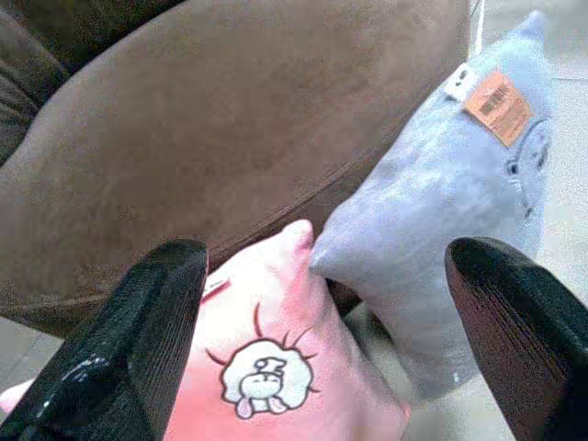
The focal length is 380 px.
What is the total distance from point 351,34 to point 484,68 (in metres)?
0.15

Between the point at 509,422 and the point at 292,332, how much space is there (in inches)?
8.65

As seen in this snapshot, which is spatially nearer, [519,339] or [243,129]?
[519,339]

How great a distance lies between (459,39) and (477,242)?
1.297ft

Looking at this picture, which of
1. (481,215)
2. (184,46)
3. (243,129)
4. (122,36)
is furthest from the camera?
(122,36)

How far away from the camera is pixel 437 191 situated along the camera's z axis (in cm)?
26.4

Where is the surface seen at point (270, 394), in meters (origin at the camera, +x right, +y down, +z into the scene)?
(-0.020, 0.137, 0.296)

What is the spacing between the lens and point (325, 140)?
333mm

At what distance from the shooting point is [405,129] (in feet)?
1.03

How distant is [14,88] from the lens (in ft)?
1.77

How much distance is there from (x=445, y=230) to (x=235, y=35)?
1.087ft

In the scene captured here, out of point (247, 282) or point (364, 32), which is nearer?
point (247, 282)

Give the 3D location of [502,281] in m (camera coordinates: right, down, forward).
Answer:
(0.042, 0.012, 0.077)

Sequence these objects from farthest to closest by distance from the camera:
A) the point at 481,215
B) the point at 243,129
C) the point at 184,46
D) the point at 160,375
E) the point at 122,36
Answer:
the point at 122,36
the point at 184,46
the point at 243,129
the point at 481,215
the point at 160,375

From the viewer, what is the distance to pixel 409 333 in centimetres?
34.5

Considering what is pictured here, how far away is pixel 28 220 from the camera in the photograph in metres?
0.37

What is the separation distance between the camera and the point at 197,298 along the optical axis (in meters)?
0.10

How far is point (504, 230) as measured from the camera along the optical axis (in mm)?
302

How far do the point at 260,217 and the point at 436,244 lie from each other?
0.14 metres

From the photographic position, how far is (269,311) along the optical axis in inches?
10.93

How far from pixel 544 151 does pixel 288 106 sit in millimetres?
223

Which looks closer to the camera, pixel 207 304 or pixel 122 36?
pixel 207 304

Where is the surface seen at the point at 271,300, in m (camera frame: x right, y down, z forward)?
(-0.018, 0.059, 0.277)
